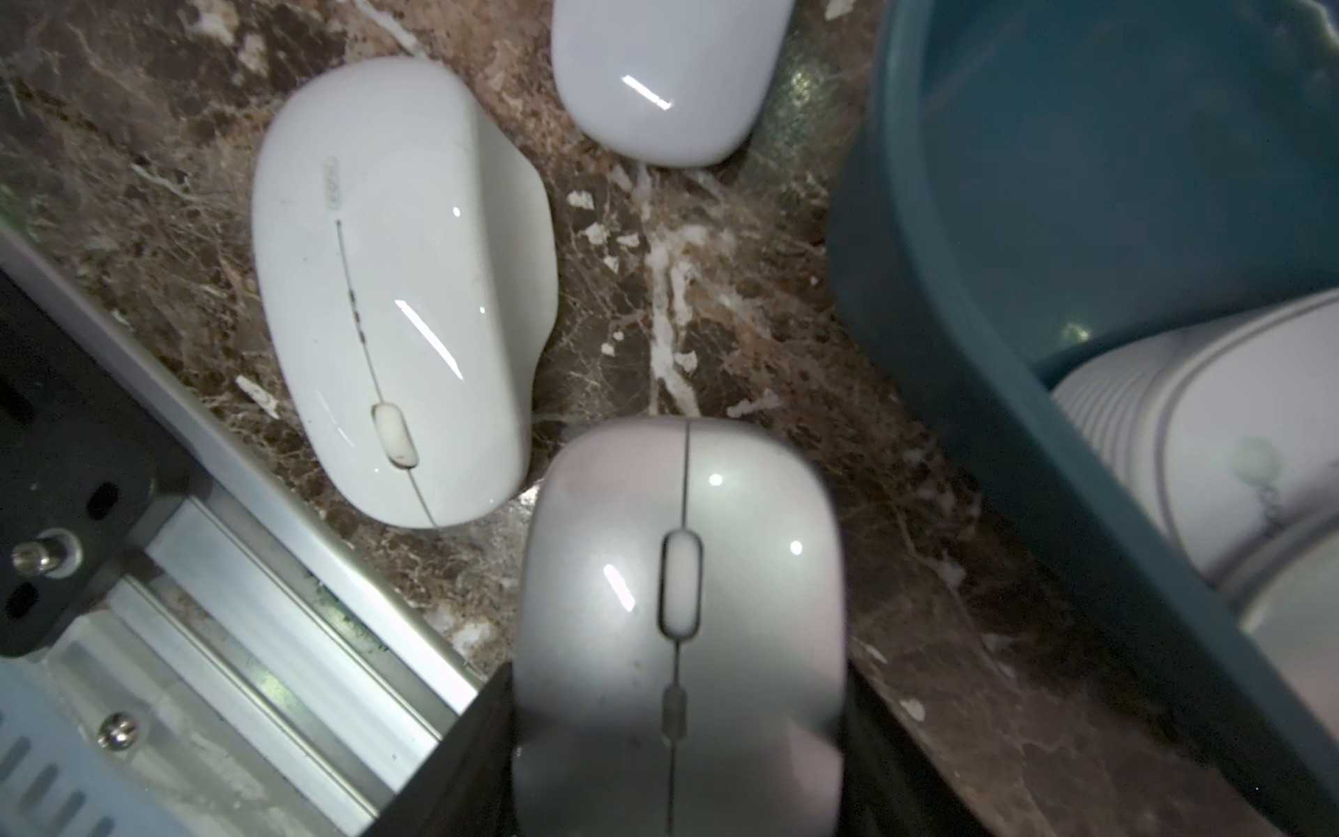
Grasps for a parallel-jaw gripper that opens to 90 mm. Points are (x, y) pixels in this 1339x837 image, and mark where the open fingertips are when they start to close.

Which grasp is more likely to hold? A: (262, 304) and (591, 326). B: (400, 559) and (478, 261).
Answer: A

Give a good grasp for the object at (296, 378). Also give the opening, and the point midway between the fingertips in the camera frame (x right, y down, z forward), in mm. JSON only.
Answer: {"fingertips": [[300, 439], [581, 385]], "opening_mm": 78, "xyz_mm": [-61, -2, 126]}

